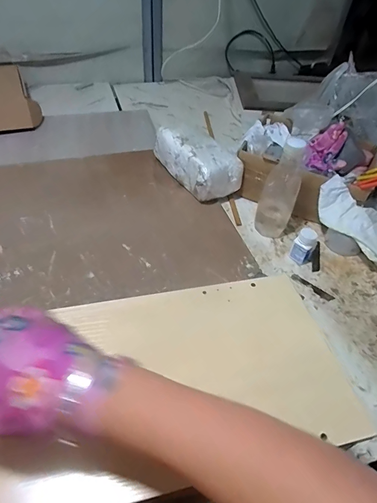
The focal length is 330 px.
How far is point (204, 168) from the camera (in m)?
0.802
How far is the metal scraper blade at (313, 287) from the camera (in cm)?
68.4
